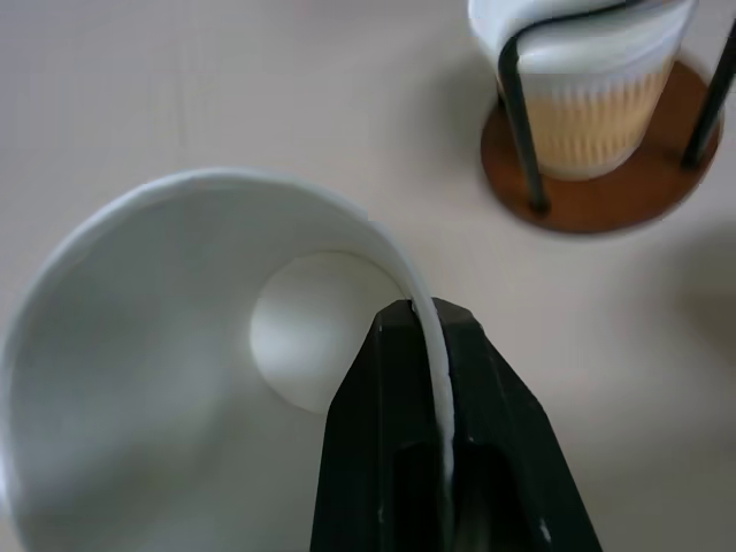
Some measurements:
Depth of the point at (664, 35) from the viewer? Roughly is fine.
Close to 13 cm.
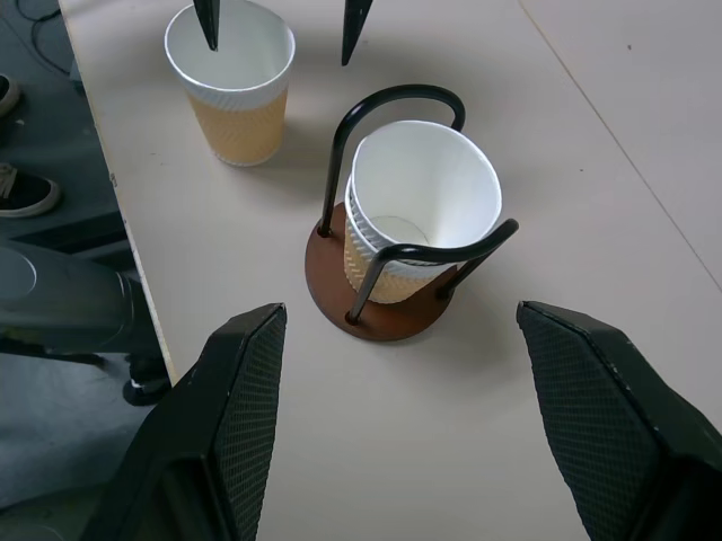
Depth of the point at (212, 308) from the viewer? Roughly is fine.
Close to 29 cm.
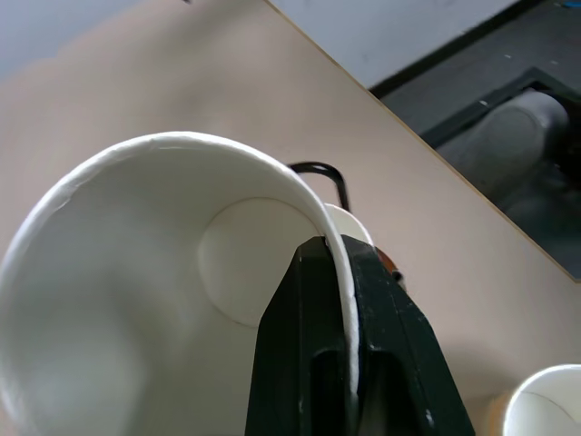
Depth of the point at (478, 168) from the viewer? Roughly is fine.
Close to 46 cm.
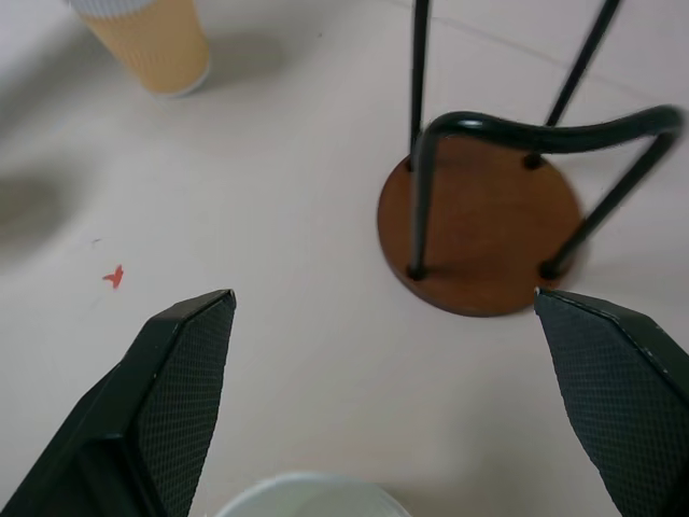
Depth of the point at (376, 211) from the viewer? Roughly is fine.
Close to 24 cm.
